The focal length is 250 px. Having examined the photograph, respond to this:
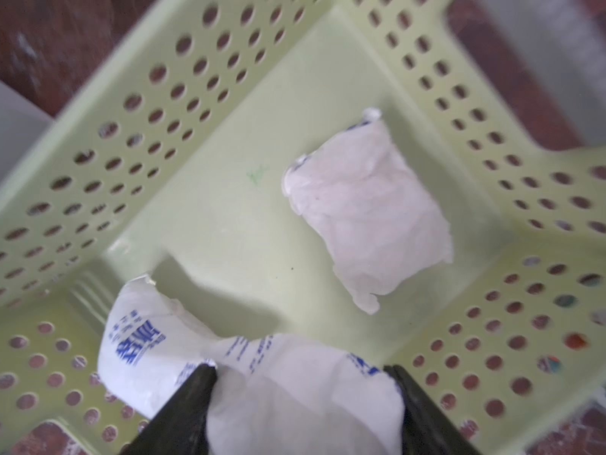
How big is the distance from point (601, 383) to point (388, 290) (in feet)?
0.291

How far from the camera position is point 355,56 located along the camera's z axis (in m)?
0.163

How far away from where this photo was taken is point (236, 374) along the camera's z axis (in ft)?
0.244

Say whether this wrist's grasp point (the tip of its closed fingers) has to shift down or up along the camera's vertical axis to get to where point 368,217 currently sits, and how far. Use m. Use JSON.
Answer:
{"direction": "up", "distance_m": 0.056}

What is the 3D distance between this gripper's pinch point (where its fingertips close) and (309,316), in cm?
8.9

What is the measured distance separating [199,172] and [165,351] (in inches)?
4.10

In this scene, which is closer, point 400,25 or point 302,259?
point 400,25

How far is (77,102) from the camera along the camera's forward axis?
9.1 cm

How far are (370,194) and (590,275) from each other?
0.114 metres

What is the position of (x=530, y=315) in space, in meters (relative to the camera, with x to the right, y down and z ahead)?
(0.125, 0.045, 0.142)

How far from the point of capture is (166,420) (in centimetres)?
6.6

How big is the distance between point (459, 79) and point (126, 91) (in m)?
0.149

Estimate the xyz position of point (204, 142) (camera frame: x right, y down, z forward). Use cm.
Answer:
(-6.6, -5.3, 17.0)

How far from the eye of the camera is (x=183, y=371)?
12.6cm

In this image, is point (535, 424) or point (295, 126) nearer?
point (535, 424)

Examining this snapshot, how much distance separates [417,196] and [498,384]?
0.101 meters

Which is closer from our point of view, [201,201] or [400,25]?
[400,25]

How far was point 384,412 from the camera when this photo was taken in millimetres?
68

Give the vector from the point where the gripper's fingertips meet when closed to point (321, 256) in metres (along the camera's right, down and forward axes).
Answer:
(0.014, -0.032, 0.084)

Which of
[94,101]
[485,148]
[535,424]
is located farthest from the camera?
[485,148]

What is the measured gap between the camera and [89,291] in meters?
0.183

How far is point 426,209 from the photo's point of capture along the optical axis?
0.473 ft

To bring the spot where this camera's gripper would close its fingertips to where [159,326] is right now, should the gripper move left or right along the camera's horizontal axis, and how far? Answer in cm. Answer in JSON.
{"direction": "left", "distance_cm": 8.2}

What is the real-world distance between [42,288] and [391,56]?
9.88 inches

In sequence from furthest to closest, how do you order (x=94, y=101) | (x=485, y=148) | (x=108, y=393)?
1. (x=108, y=393)
2. (x=485, y=148)
3. (x=94, y=101)

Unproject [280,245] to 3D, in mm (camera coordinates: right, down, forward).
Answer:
(-16, 12, 177)

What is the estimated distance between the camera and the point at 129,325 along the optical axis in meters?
0.145
